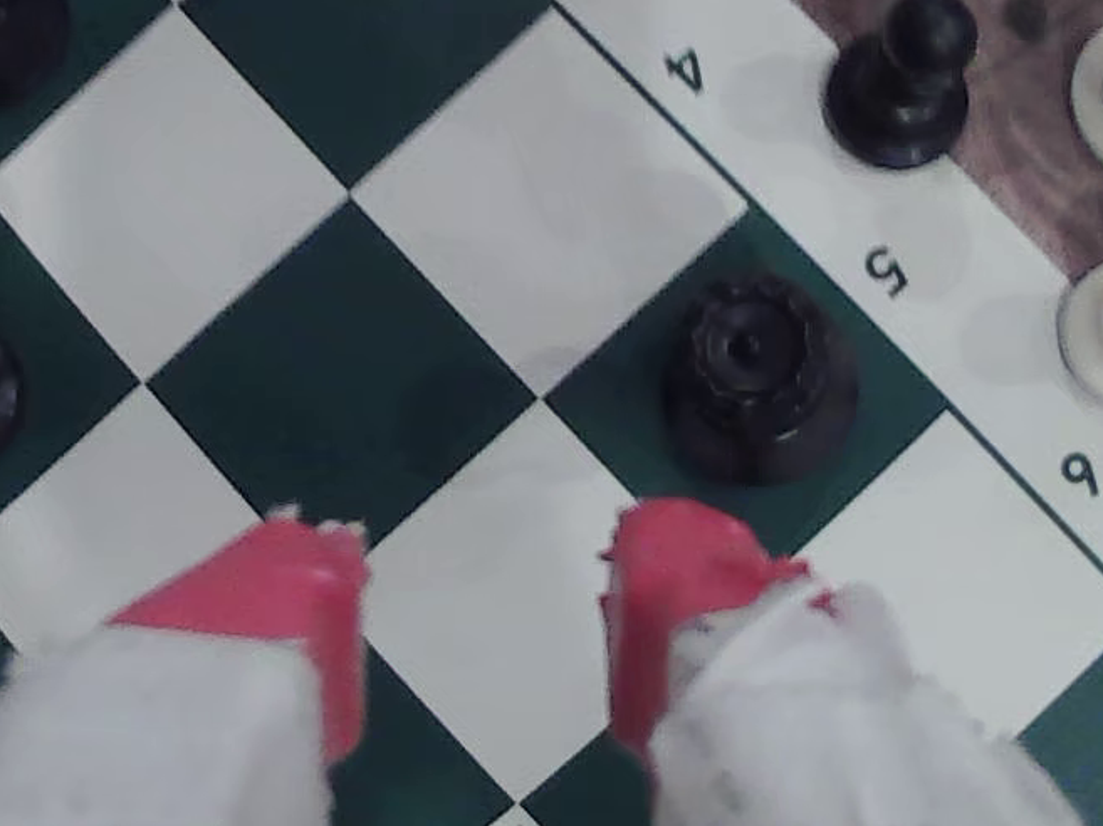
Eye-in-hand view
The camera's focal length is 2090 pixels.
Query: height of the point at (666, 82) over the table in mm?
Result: 0
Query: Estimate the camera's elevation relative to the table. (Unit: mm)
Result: 263
